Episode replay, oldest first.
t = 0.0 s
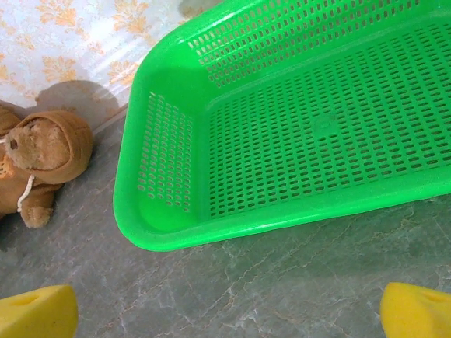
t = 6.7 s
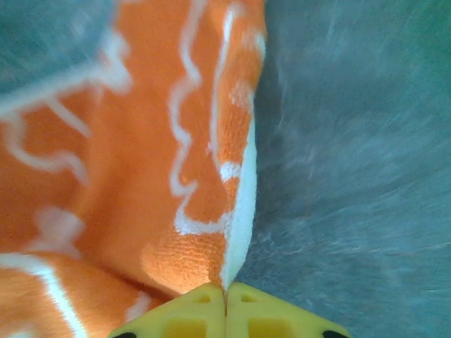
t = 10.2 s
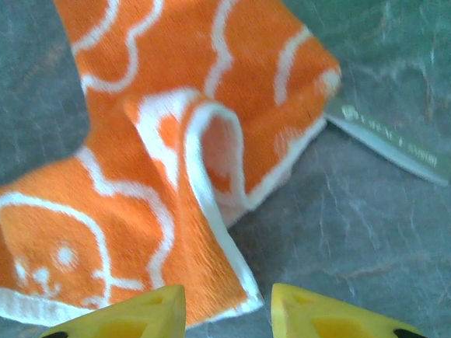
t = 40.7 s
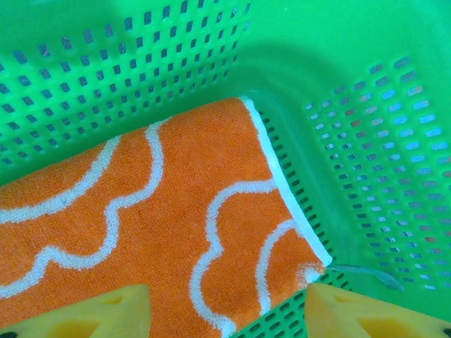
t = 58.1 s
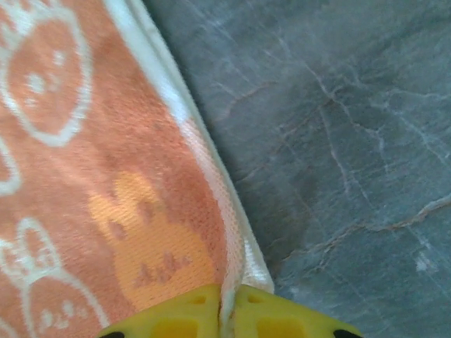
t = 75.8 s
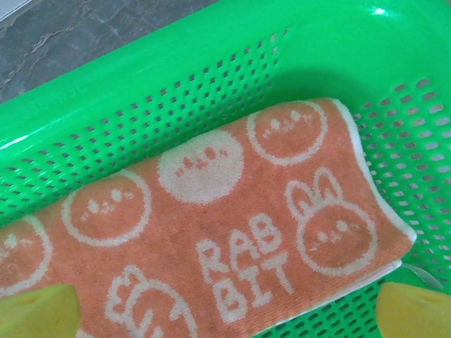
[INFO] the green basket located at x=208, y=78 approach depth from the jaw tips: 3 inches
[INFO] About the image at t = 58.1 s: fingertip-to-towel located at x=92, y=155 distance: 3 inches
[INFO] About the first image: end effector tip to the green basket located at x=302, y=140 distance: 10 inches
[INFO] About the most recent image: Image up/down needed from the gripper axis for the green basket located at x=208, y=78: Up
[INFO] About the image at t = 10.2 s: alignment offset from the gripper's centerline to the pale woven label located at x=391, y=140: 3 inches to the right, 1 inch up
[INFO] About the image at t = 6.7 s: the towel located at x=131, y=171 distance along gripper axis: 4 inches
